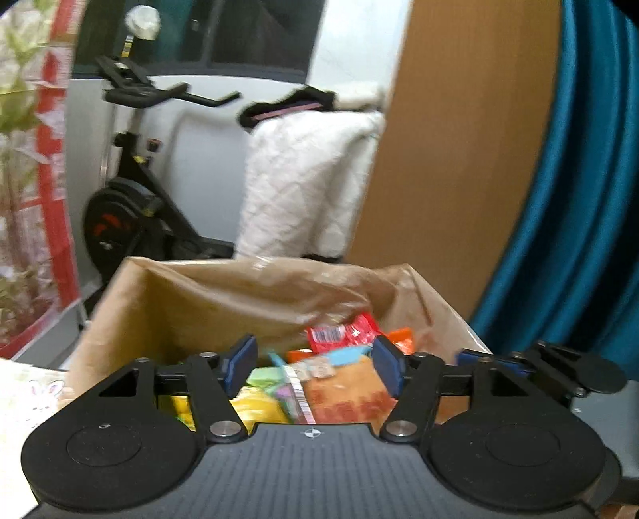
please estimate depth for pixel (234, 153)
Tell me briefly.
Around 1014mm.
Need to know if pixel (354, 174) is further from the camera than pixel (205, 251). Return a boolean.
false
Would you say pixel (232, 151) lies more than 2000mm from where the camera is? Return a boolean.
false
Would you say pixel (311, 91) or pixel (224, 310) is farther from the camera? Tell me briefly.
Pixel (311, 91), by depth.
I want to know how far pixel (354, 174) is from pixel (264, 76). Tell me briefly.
Approximately 682mm.
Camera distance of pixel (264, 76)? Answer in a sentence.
The depth is 966mm.
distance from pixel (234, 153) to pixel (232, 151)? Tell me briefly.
Somewhere around 13mm.
